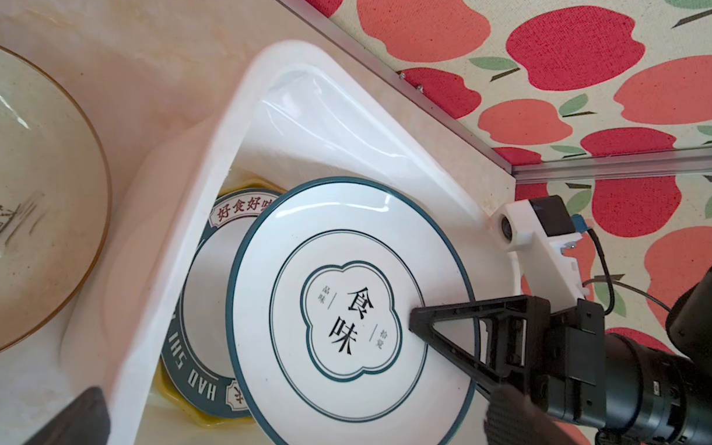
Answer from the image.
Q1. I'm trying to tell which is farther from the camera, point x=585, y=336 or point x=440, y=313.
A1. Point x=440, y=313

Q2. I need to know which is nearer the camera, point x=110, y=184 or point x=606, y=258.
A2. Point x=110, y=184

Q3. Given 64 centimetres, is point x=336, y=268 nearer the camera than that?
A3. Yes

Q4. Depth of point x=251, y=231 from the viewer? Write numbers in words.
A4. Twenty-three centimetres

